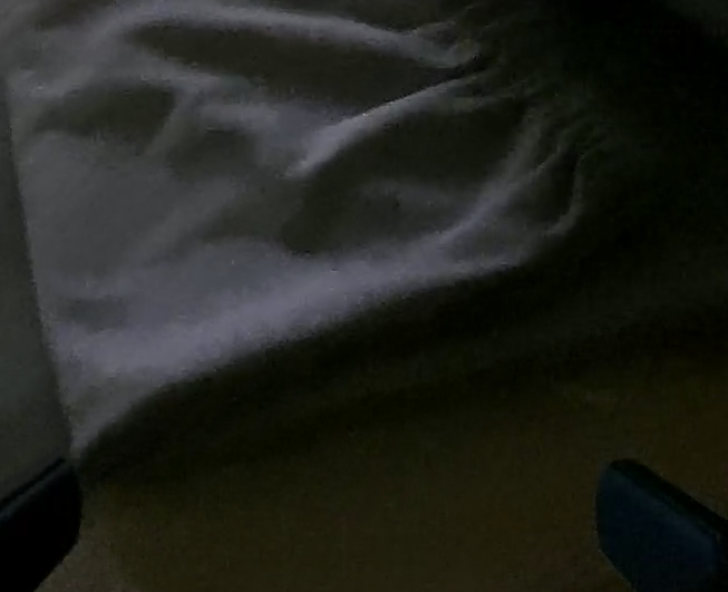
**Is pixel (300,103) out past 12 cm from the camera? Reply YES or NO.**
YES

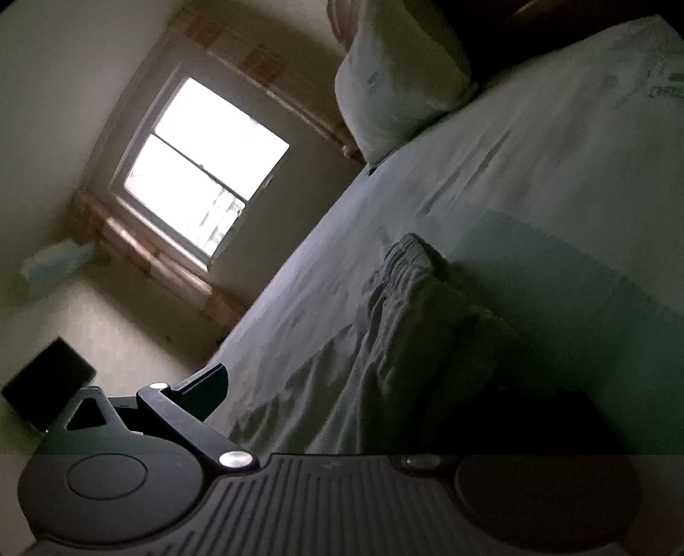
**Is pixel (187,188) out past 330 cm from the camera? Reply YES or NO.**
NO

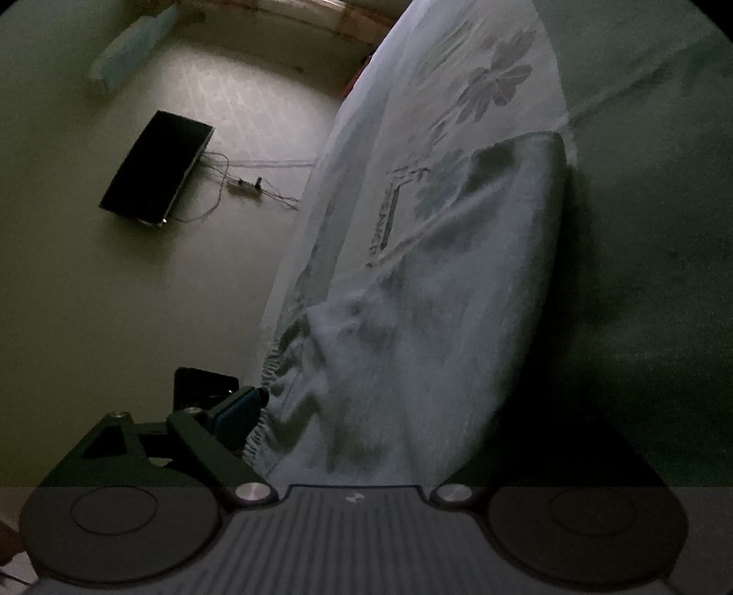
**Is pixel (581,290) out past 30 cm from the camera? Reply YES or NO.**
NO

